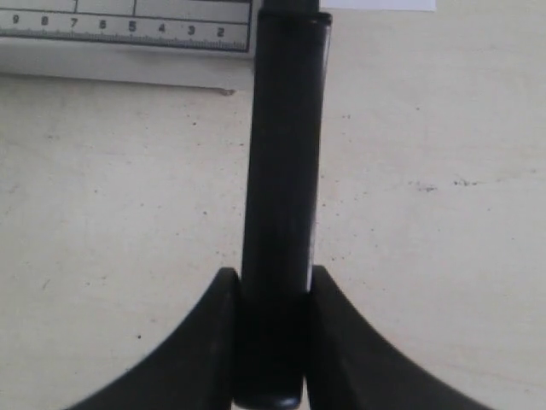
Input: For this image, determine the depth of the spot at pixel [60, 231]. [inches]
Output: about 7.8 inches
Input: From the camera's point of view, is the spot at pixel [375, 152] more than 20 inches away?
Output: nope
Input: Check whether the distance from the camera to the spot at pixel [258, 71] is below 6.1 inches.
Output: yep
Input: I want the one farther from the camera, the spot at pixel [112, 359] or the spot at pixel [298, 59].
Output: the spot at pixel [112, 359]
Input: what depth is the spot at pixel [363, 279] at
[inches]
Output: about 7.5 inches
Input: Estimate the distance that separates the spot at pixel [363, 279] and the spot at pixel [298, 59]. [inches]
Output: about 4.7 inches
